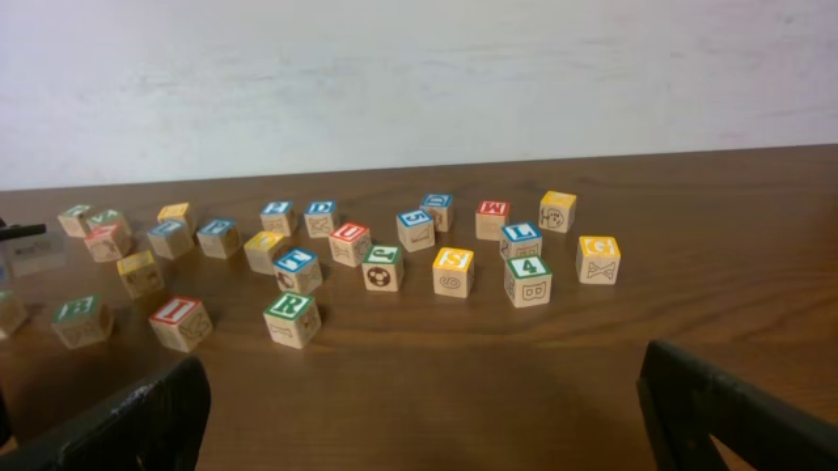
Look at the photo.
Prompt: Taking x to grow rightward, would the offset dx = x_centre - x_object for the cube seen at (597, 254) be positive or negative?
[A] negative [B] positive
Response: [A] negative

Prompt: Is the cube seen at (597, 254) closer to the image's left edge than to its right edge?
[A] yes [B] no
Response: [B] no

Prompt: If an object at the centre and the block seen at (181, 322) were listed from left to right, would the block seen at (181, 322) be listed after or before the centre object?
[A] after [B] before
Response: [B] before

